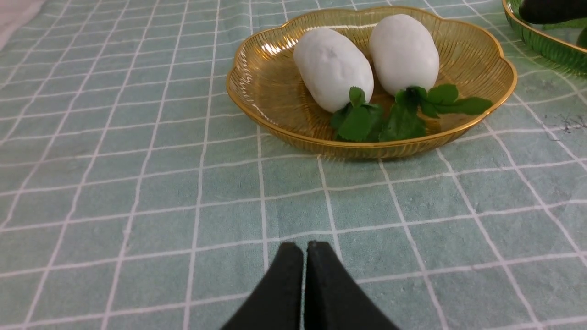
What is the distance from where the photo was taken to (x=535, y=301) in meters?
0.231

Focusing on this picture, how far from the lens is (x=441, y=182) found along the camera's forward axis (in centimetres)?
30.3

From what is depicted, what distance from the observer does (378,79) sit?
15.31 inches

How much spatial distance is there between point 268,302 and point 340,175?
9.36 inches

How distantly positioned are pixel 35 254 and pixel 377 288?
22.7 centimetres

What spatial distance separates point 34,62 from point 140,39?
128mm

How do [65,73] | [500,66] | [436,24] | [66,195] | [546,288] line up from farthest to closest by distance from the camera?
[65,73], [436,24], [500,66], [66,195], [546,288]

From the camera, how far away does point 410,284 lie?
244mm

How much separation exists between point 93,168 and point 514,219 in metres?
0.322

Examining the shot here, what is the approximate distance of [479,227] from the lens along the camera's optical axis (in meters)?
0.271

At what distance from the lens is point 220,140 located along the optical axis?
14.25 inches

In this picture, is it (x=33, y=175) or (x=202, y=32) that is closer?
(x=33, y=175)

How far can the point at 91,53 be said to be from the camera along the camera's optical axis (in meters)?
0.516

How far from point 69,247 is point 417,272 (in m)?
0.229

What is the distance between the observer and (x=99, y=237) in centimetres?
28.9

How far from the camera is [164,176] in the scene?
331mm

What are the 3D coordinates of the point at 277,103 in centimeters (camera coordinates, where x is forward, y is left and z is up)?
(39.8, 1.7, 6.4)

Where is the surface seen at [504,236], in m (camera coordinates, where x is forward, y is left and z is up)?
(0.264, -0.133, -0.042)

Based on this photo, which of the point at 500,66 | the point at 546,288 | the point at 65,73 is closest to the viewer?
the point at 546,288

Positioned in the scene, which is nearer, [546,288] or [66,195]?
[546,288]

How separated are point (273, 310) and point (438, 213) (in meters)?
0.226

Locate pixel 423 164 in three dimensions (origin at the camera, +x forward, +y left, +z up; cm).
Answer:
(31.9, -9.9, 0.5)

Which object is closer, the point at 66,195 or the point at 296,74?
the point at 66,195
